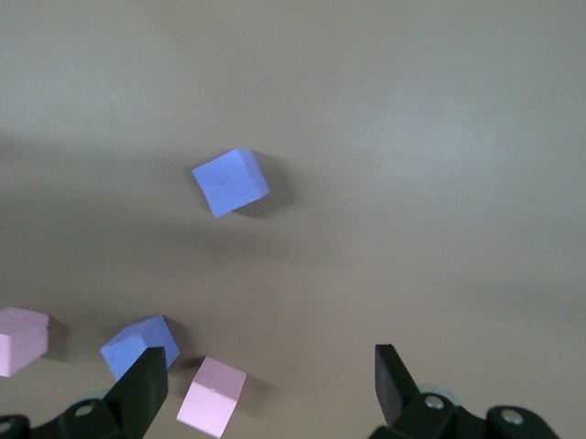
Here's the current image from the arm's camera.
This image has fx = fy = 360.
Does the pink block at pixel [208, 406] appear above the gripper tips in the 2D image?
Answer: No.
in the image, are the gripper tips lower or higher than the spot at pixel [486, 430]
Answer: Higher.
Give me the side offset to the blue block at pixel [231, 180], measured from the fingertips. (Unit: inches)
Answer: Left by 2.1 in.
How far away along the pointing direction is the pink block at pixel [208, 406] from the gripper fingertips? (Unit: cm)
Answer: 24.8 cm.
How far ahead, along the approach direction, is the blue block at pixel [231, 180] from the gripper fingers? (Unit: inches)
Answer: 8.7 in.
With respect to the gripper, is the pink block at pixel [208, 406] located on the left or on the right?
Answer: Left.
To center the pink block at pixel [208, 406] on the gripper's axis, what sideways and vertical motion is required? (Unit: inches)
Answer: Left by 3.7 in; down by 7.8 in.
